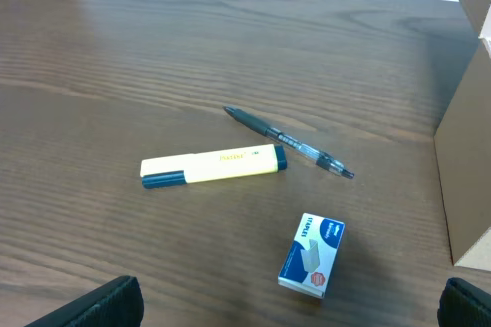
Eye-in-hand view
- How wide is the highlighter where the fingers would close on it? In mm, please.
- 22 millimeters.
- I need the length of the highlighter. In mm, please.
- 115 millimeters.
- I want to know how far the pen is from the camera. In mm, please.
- 279 millimeters.
